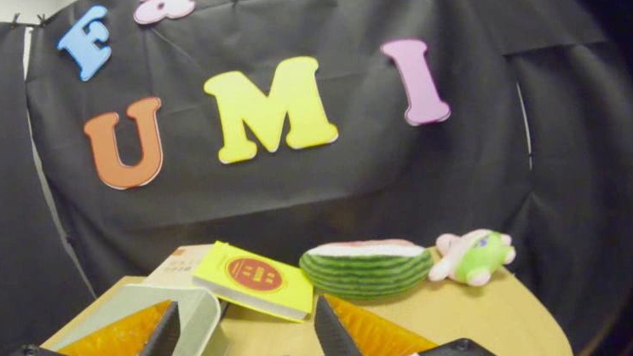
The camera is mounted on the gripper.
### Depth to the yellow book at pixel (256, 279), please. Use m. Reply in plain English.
Seen from the camera, the yellow book at pixel (256, 279) lies at a depth of 0.539 m.

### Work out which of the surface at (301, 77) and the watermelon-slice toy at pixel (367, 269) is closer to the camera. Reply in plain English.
Measured from the camera, the closer of the surface at (301, 77) and the watermelon-slice toy at pixel (367, 269) is the watermelon-slice toy at pixel (367, 269).

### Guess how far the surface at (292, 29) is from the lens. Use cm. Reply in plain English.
From the lens, the surface at (292, 29) is about 73.8 cm away.

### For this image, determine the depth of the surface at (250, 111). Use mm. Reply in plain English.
The depth of the surface at (250, 111) is 766 mm.

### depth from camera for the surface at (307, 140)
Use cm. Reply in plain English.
From the lens, the surface at (307, 140) is about 78.6 cm away.

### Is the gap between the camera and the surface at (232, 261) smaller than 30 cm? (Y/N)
N

